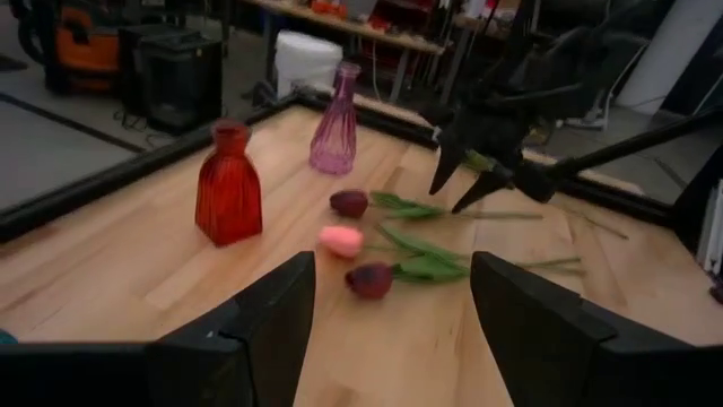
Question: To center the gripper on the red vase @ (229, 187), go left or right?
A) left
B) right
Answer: A

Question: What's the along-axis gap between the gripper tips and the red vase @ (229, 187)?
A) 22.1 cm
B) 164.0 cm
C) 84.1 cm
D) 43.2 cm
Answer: A

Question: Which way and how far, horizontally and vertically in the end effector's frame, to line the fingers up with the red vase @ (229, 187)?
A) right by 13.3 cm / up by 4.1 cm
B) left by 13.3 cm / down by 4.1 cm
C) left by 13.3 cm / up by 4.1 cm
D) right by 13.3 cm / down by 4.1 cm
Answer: B

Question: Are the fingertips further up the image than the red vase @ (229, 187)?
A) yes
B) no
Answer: B

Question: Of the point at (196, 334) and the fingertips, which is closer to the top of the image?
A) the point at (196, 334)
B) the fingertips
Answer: B

